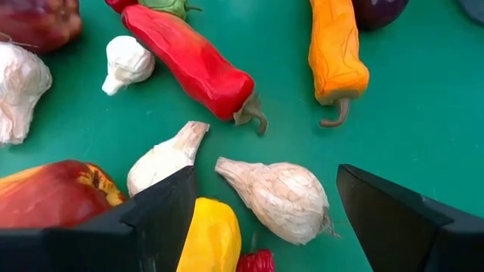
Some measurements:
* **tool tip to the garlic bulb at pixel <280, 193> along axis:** 0.015 metres
